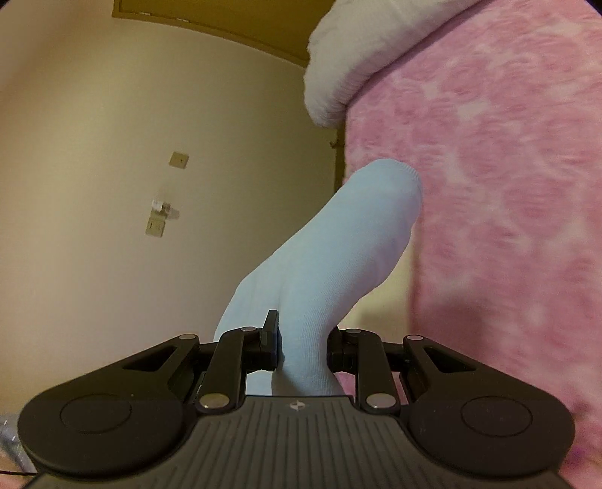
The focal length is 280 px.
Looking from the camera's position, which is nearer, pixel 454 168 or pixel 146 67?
pixel 454 168

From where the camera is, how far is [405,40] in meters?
0.498

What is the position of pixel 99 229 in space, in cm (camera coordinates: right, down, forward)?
(-96.6, -11.3, 109.2)

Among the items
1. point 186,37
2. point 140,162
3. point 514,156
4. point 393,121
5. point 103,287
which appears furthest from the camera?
point 186,37

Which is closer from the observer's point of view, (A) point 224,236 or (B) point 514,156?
(B) point 514,156

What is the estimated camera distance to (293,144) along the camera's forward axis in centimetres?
168.4

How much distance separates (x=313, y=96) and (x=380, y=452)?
947 millimetres

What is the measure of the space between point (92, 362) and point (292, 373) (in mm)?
1352

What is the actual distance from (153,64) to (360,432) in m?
2.088

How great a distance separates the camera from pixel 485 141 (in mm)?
359

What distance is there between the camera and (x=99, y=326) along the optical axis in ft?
3.311

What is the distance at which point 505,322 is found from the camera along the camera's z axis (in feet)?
0.914

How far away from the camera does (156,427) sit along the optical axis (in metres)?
0.043

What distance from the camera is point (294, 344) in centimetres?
10.3

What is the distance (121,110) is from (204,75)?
602mm

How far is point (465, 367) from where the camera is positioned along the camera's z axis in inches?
2.64

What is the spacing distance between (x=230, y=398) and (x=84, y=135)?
172.0cm

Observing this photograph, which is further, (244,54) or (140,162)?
(244,54)

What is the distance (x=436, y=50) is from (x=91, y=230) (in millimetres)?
1496

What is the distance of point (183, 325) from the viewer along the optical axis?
1.182 metres

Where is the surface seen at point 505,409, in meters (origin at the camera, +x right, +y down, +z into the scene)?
(0.047, 0.036, 0.043)

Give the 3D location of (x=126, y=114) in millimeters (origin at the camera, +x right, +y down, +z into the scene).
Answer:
(-995, -795, 1240)

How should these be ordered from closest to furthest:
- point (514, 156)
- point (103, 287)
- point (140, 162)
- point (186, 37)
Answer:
point (514, 156) → point (103, 287) → point (140, 162) → point (186, 37)
